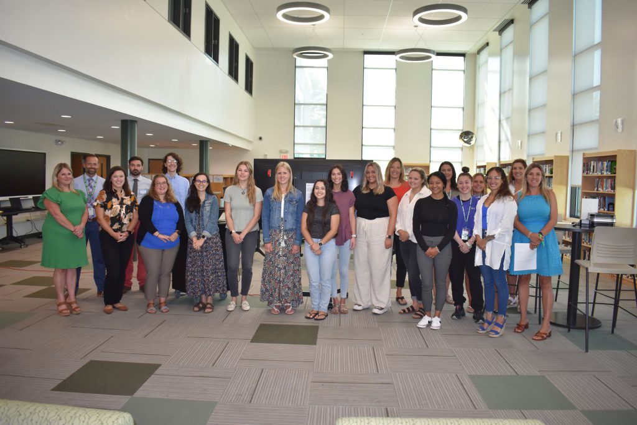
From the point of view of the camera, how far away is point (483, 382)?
312 centimetres

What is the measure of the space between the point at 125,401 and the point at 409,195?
312 centimetres

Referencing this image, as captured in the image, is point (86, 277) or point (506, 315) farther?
point (86, 277)

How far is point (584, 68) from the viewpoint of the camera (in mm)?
8500

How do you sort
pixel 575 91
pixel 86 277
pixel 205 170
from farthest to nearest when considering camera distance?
1. pixel 205 170
2. pixel 575 91
3. pixel 86 277

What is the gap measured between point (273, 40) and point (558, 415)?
1398cm

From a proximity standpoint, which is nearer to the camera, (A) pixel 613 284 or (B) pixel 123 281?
(B) pixel 123 281

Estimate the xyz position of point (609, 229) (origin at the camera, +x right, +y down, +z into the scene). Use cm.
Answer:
(251, 15, 389)

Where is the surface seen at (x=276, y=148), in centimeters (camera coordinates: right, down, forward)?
(-148, -225, 1586)

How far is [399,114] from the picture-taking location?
51.1ft

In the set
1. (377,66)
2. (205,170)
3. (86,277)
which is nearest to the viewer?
(86,277)

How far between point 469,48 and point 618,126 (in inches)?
345

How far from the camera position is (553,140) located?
955 centimetres

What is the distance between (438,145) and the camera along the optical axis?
15.6 metres

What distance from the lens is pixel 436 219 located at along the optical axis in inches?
163

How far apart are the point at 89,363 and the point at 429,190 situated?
339 centimetres

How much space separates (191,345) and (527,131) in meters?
10.1

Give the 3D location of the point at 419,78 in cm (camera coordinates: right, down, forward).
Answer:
(347, -461, 1547)

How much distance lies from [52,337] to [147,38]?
15.6 ft

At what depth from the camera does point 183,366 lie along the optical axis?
3340 mm

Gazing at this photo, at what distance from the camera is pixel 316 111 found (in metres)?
15.8

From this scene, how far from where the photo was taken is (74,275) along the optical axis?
451 centimetres

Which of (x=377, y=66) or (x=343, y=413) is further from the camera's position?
(x=377, y=66)
